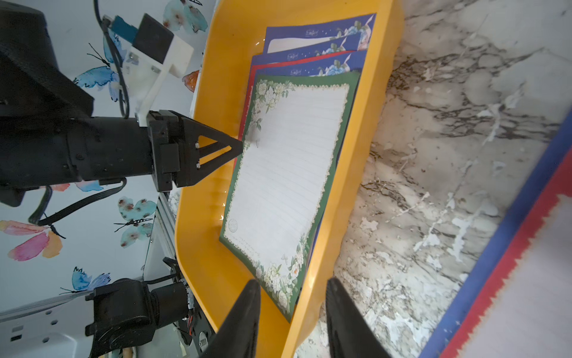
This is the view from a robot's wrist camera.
[request] In a straight line, is the stationery paper at pixel x=298, y=112 within 44 cm of where the gripper's fingertips are?
[reply] yep
[request] With fingertips that can travel 9 cm in a straight line, would the gripper fail to reach the yellow plastic tray at pixel x=215, y=272?
[reply] yep
